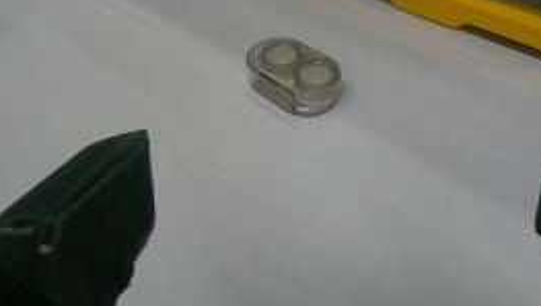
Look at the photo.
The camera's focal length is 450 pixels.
Along the depth axis, point (214, 27) lies beyond point (291, 161) by 9.0 cm.
Measured from the camera, the case at (295, 72) is 26.8 cm away.
Point (348, 107) lies at roughly 27.1 cm from the camera.
The z-distance from the camera to point (467, 95) is 27.1 cm.
The depth at point (291, 109) is 26.7 cm.
